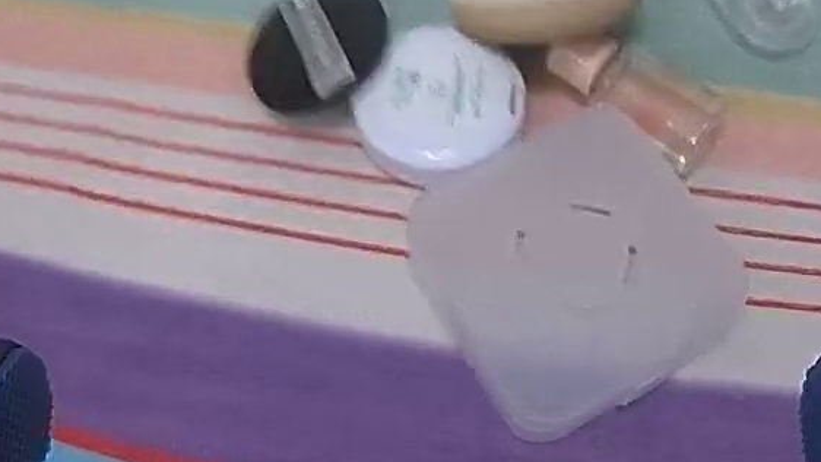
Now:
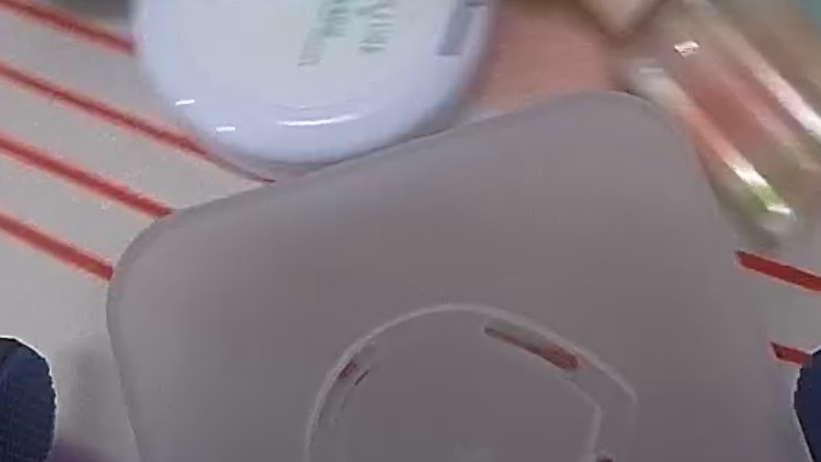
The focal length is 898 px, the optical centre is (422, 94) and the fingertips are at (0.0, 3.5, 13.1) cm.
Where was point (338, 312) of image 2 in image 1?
[506, 216]
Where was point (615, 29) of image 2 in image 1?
[583, 91]
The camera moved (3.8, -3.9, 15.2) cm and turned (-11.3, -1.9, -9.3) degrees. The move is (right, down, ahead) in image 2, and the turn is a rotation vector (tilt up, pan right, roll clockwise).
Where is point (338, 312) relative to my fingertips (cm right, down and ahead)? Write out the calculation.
Match in image 1: (506, 216)
Lens distortion: small
With the camera's turn undone = (506, 216) rotated by (11.3, 1.9, 9.3) degrees = (529, 53)
Parallax in y = 53 - 312 = -259 px
Pixels from centre = 53 - 94 = -41 px
Depth = (focal length * move down - pixels from centre * move ahead) / parallax = (898 * (-3.9) - (-41) * 15.2) / (-259) = (-3502.2 - (-623.2)) / (-259) = -2879 / (-259) = 11.1 cm
Right of the camera = (x - centre x) * depth / focal length = (338 - 422) * 11.1 / 898 = -1.0 cm
Down from the camera = (y - centre y) * depth / focal length = (312 - 94) * 11.1 / 898 = 2.7 cm
Offset = (right, down, depth) - fingertips = (-1.0, 2.7, 11.1) - (0.0, 3.5, 13.1) = (-1.0, -0.8, -2.0) cm
Is that point where the fingertips would close? maybe
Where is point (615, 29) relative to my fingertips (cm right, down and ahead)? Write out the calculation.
Match in image 1: (583, 91)
Lens distortion: small
With the camera's turn undone = (583, 91) rotated by (11.3, 1.9, 9.3) degrees = (630, -59)
Parallax in y = -59 - 29 = -88 px
Pixels from centre = -59 - 94 = -153 px
Depth = (focal length * move down - pixels from centre * move ahead) / parallax = (898 * (-3.9) - (-153) * 15.2) / (-88) = (-3502.2 - (-2325.6)) / (-88) = -1176.6 / (-88) = 13.4 cm
Right of the camera = (x - centre x) * depth / focal length = (615 - 422) * 13.4 / 898 = 2.9 cm
Down from the camera = (y - centre y) * depth / focal length = (29 - 94) * 13.4 / 898 = -1.0 cm
Offset = (right, down, depth) - fingertips = (2.9, -1.0, 13.4) - (0.0, 3.5, 13.1) = (2.9, -4.5, 0.3) cm
Is that point where the fingertips would close? no
